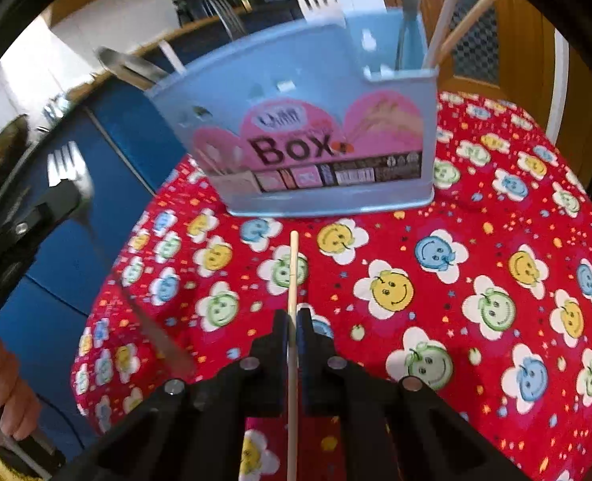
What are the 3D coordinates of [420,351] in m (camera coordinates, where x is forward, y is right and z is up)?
(0.115, 0.071, -0.062)

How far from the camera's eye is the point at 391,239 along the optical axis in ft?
0.54

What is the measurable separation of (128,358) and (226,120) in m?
0.22

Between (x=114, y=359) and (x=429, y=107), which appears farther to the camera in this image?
(x=114, y=359)

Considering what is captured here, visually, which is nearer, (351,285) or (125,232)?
(351,285)

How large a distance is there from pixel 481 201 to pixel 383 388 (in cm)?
17.4

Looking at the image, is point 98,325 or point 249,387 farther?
point 98,325

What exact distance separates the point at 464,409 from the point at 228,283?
0.19 meters

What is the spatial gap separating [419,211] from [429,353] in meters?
0.11

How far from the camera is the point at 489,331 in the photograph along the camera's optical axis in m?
0.10

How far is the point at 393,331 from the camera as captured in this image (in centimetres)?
12.8

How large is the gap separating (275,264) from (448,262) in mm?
126

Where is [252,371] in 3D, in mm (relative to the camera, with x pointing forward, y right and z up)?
(73, -15, -44)

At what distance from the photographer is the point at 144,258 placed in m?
0.25

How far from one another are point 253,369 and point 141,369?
16.1 cm

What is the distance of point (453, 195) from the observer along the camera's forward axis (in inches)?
6.66

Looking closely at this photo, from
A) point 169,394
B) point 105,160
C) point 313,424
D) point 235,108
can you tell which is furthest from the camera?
point 105,160

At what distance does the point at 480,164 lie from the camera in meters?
0.18

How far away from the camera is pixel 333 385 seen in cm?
7.1

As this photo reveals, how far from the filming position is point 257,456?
0.329ft

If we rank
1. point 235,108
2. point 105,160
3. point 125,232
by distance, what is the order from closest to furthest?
point 235,108, point 105,160, point 125,232

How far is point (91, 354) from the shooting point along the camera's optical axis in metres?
0.19

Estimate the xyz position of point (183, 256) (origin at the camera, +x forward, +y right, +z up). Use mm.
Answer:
(224, -112, -14)
